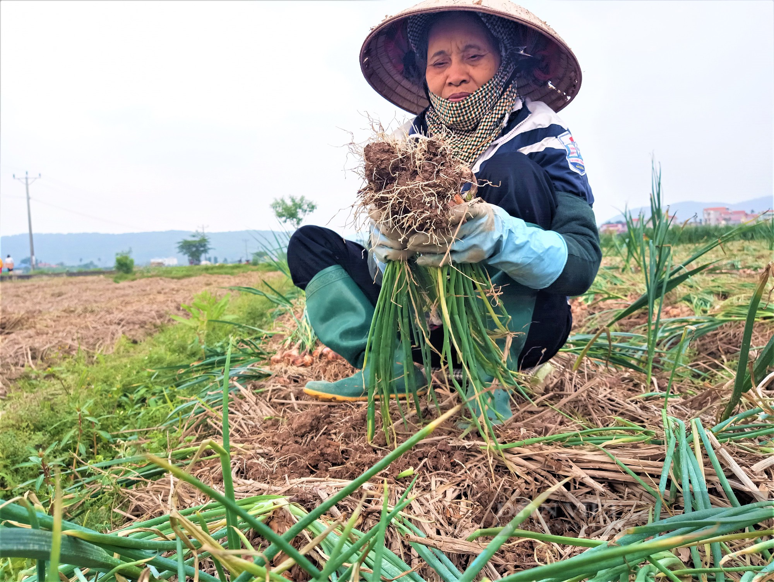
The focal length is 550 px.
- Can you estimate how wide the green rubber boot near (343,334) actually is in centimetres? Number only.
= 10.5
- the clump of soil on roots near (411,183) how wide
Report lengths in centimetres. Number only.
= 16.3
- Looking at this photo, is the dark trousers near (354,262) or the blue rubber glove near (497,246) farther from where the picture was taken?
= dark trousers
